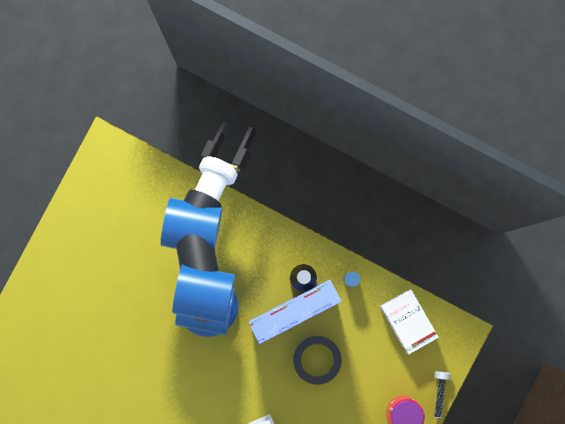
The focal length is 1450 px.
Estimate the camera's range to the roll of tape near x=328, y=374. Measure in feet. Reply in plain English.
Looks like 11 ft.

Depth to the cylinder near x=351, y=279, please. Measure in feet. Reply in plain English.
It's about 11 ft away.

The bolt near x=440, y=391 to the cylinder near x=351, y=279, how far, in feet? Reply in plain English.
Around 1 ft.

